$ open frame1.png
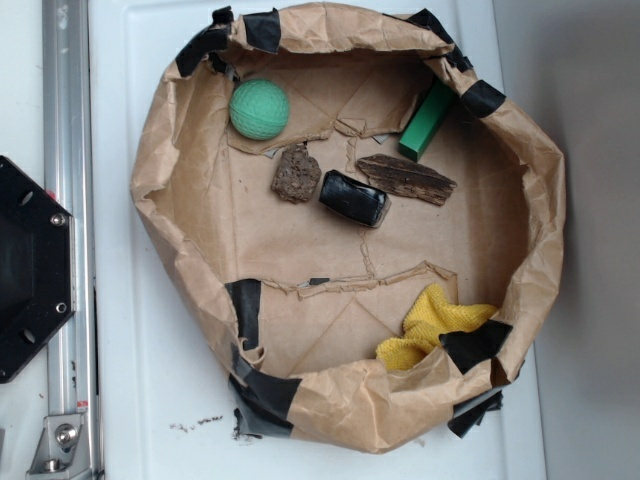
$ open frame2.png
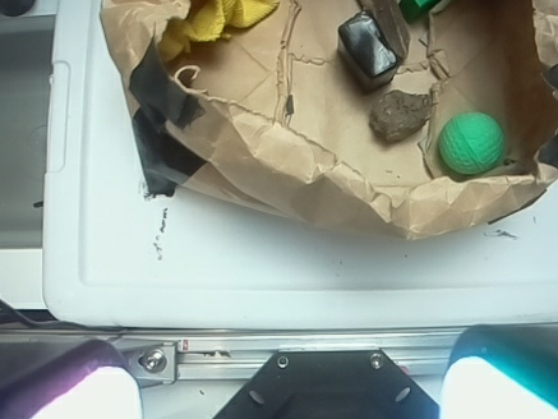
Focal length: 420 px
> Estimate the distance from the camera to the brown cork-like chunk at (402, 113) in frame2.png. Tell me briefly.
Estimated at 27.1 cm.
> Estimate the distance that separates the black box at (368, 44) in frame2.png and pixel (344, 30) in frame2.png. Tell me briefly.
1.7 cm or so.
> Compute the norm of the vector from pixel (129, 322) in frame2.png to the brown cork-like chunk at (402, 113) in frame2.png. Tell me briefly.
Best guess: 22.7 cm.
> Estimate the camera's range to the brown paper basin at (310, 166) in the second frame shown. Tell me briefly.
I'd say 17.2 cm.
